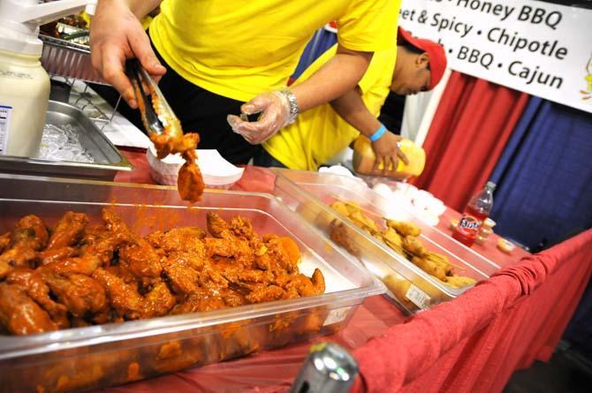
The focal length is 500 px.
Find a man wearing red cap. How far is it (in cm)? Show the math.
Position in the image: (357, 109)
Edge pixels: (261, 165), (442, 49)
Size in pixels = sqrt((442 - 261)^2 + (165 - 49)^2) = 215 px
True size ≈ 68.9 cm
Depth = focal length * true size / size in pixels = 500 * 68.9 / 215 = 160.2 cm
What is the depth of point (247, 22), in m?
1.156
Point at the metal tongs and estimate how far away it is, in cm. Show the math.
Position in the image: (152, 102)
Edge pixels: (129, 59), (173, 138)
Size in pixels = sqrt((173 - 129)^2 + (138 - 59)^2) = 90 px
True size ≈ 13.4 cm
Depth = focal length * true size / size in pixels = 500 * 13.4 / 90 = 74.4 cm
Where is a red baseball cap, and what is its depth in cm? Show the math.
Position in the image: (431, 51)
Edge pixels: (400, 27), (443, 74)
Size in pixels = sqrt((443 - 400)^2 + (74 - 27)^2) = 64 px
True size ≈ 21.8 cm
Depth = focal length * true size / size in pixels = 500 * 21.8 / 64 = 170.3 cm
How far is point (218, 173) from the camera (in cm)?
100.4
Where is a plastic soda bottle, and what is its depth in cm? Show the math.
Position in the image: (474, 215)
Edge pixels: (460, 242), (492, 182)
Size in pixels = sqrt((492 - 460)^2 + (242 - 182)^2) = 68 px
True size ≈ 20.2 cm
Depth = focal length * true size / size in pixels = 500 * 20.2 / 68 = 148.5 cm
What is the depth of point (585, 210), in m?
2.150
